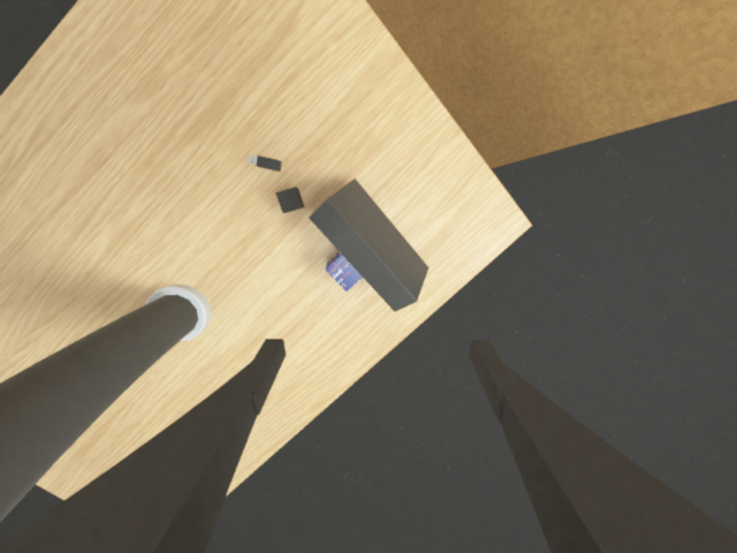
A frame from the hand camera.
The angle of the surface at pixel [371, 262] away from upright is 56°.
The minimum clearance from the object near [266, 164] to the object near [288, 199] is 2.9 centimetres.
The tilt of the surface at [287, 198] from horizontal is 0°.
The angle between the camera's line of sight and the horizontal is 76°.
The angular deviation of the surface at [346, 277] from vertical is 90°.
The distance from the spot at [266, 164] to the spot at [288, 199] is 6.3 centimetres.
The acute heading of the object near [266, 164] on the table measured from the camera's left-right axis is 12°.
